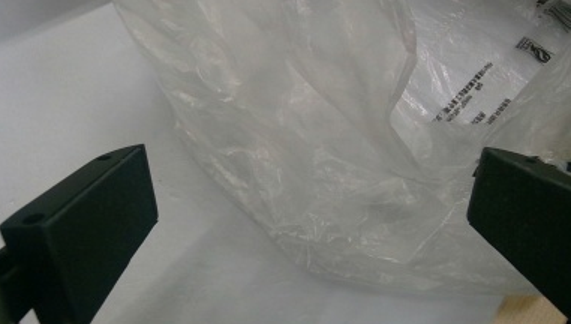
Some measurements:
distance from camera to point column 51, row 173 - 0.14 m
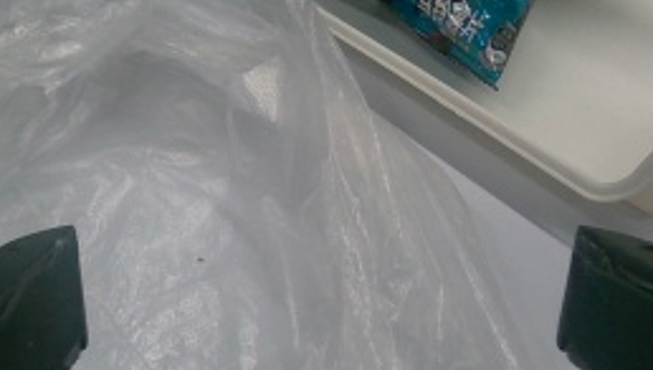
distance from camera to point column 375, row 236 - 0.20 m
